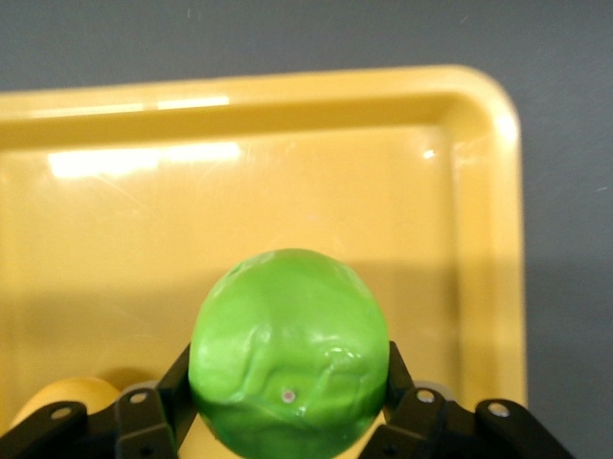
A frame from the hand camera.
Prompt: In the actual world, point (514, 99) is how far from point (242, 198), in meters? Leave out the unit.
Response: 0.175

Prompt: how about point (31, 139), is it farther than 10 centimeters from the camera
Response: yes

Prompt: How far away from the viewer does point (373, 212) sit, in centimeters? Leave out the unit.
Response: 22.2

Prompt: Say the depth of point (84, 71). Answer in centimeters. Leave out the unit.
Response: 22.1

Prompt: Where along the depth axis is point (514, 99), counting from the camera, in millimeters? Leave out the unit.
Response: 222

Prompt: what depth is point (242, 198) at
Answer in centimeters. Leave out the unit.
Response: 22.3

